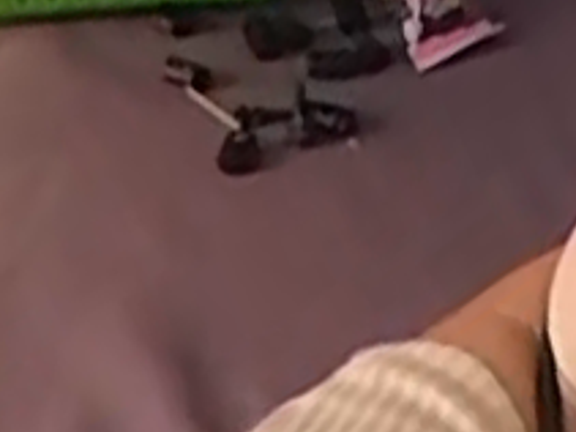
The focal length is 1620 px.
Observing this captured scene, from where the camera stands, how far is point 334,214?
0.618m

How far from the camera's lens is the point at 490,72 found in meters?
0.696

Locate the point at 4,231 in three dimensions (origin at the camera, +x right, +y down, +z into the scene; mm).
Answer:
(-112, 6, 633)

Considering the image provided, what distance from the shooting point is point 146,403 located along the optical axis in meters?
0.548

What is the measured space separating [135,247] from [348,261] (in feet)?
0.268

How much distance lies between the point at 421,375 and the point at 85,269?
0.299 metres

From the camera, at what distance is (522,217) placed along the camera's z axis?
25.15 inches

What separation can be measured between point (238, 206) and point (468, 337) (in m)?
0.293

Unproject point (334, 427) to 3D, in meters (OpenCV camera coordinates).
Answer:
(0.009, 0.041, 0.318)

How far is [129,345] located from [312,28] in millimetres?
226

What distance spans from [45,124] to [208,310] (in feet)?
0.502

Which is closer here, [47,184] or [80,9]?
[47,184]

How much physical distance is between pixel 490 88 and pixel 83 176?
174mm

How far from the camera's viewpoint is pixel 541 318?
0.351 meters

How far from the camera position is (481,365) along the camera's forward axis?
335 mm

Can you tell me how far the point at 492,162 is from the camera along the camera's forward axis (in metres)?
0.652

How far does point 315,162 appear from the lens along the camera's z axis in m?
0.656

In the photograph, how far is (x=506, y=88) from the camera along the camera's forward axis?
683 millimetres

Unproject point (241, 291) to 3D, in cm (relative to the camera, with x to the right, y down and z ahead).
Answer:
(-1.7, 2.7, 59.4)
